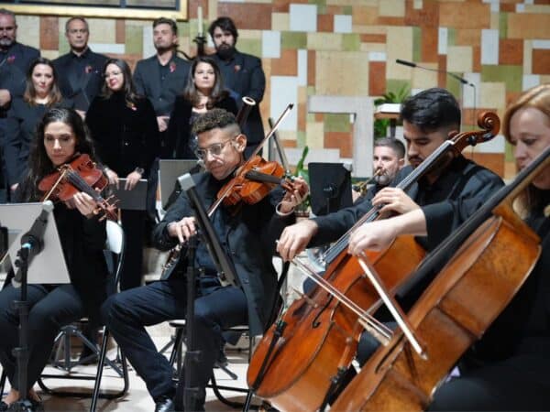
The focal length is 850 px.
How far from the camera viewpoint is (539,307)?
178 cm

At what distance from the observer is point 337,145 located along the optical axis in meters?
7.24

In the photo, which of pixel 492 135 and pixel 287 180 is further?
pixel 287 180

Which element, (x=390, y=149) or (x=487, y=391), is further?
(x=390, y=149)

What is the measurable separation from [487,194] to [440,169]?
0.18 meters

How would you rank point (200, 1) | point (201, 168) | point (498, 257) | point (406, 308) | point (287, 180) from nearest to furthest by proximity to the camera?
point (498, 257) < point (406, 308) < point (287, 180) < point (201, 168) < point (200, 1)

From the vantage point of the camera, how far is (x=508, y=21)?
727 cm

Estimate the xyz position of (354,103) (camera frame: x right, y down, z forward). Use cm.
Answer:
(53, -69, 570)

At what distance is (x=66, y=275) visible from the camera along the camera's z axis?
2922 mm

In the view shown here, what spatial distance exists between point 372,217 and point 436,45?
5123mm

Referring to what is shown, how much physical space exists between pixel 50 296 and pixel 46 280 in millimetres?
251

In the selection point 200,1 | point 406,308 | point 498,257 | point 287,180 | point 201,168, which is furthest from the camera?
point 200,1

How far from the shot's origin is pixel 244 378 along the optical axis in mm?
3932

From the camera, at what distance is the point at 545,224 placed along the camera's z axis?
72.0 inches

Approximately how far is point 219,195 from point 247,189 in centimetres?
12

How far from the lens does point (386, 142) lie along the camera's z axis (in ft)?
14.1

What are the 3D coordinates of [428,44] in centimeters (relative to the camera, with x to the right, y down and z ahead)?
(130, -138, 726)

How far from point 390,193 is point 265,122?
492 cm

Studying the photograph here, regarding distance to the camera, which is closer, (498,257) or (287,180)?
(498,257)

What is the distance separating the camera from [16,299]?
3.17 m

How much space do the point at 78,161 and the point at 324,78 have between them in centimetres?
414

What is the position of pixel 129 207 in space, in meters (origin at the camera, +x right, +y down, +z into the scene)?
(-0.67, 0.01, 3.91)

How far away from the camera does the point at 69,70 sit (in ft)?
18.8
